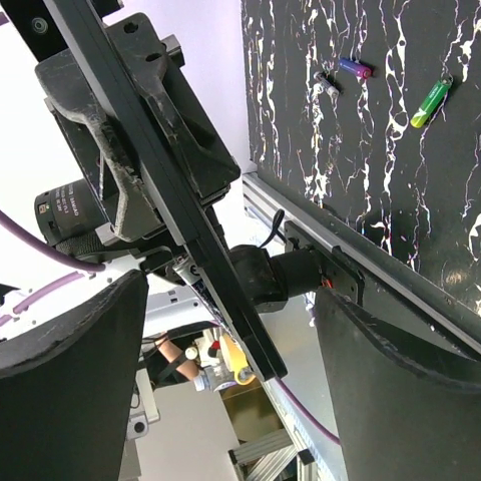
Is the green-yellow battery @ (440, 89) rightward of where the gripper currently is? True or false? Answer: true
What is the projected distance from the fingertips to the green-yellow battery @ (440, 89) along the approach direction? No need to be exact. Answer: 20 centimetres more.
